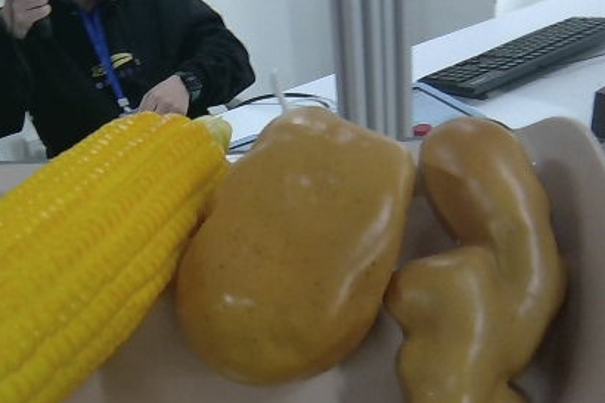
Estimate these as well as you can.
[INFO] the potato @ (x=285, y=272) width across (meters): 0.052
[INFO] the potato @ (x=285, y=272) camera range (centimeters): 18.5
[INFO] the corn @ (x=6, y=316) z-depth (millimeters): 160
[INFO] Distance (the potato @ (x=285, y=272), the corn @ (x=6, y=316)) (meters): 0.073
